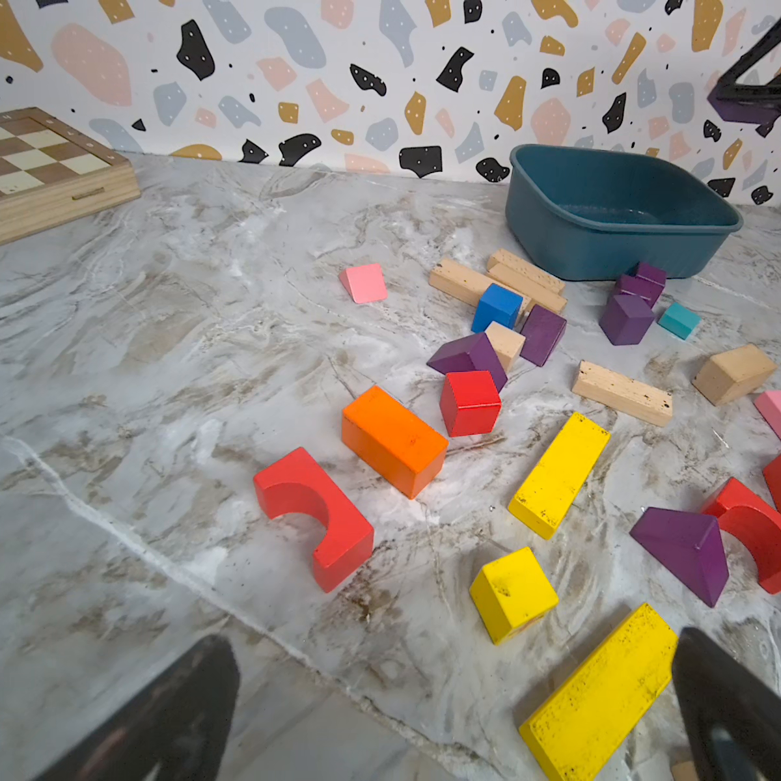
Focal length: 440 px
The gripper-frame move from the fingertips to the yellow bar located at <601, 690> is 0.06 m right, 0.11 m down and 0.06 m forward.
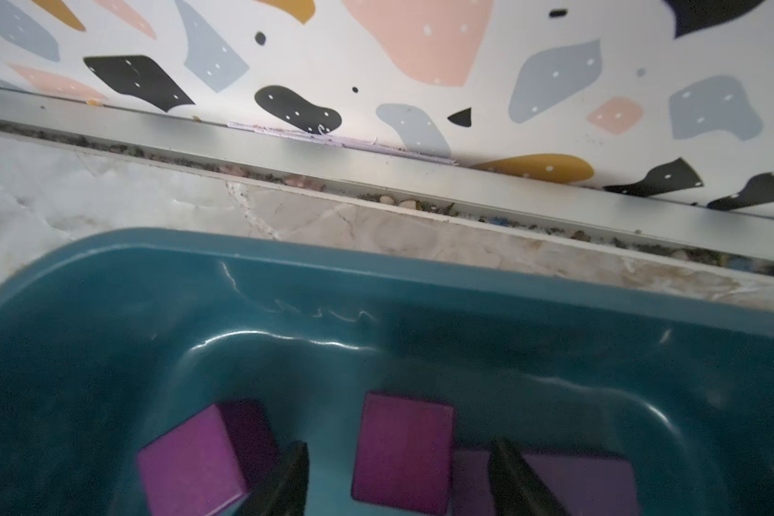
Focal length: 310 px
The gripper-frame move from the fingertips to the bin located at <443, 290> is 0.01 m right, 0.05 m up and 0.01 m forward.
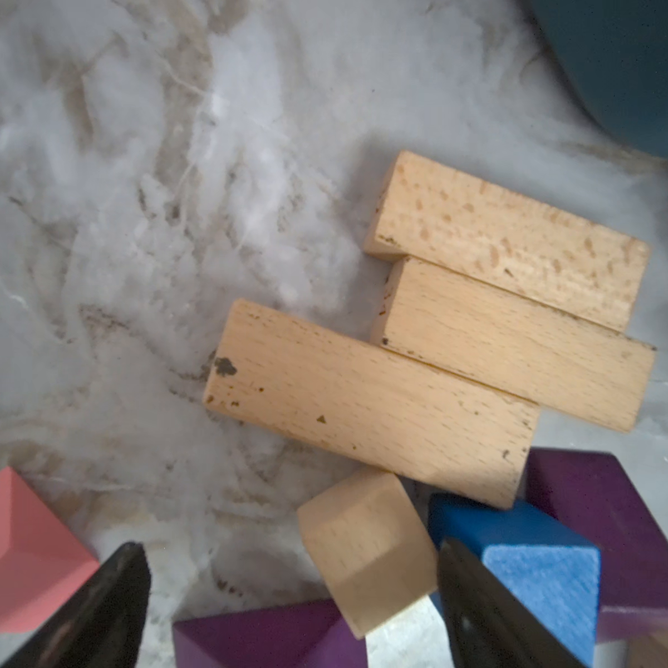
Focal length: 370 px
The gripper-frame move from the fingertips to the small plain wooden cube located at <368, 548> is 0.02 m right, 0.01 m up and 0.00 m back.
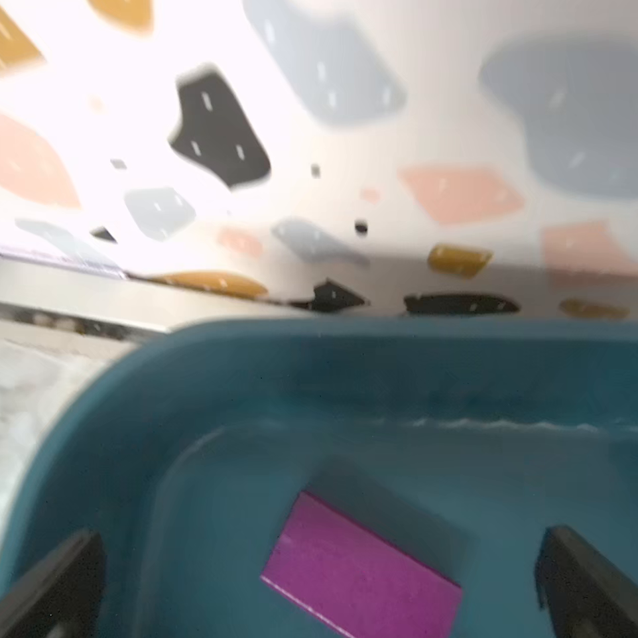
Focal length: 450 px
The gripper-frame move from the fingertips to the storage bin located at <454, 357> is 0.04 m right, 0.01 m up and 0.05 m forward.
